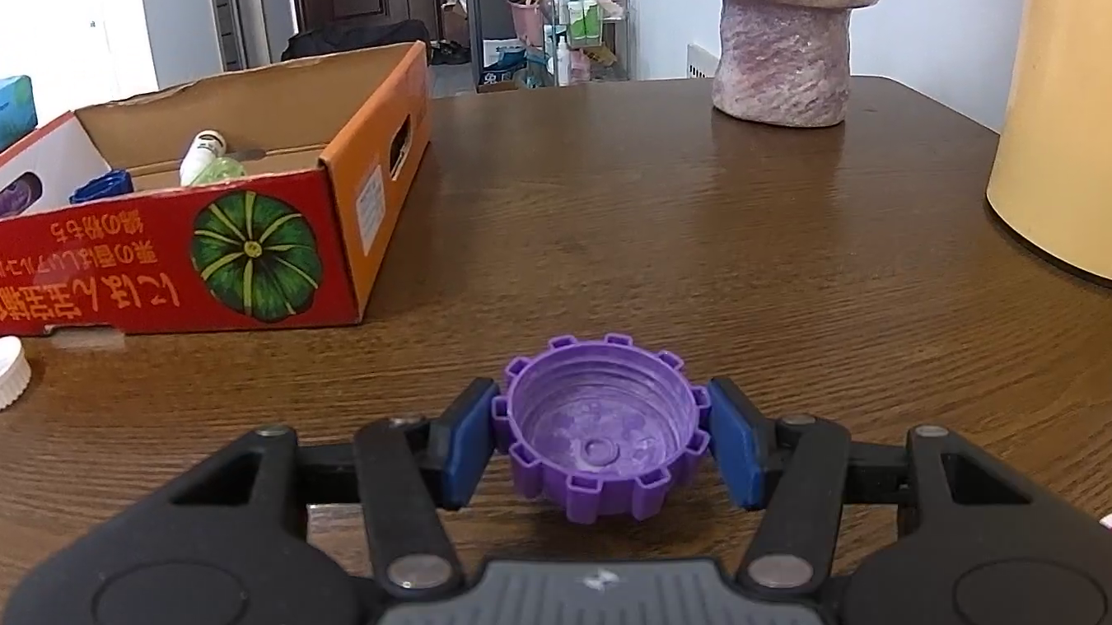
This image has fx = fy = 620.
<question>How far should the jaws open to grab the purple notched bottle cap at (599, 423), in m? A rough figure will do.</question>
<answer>0.04</answer>
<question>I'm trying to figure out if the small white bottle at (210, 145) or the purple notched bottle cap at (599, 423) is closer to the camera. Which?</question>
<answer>purple notched bottle cap</answer>
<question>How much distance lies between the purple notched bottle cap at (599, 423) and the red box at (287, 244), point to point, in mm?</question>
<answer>145</answer>
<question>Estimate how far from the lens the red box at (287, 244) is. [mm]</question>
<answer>209</answer>
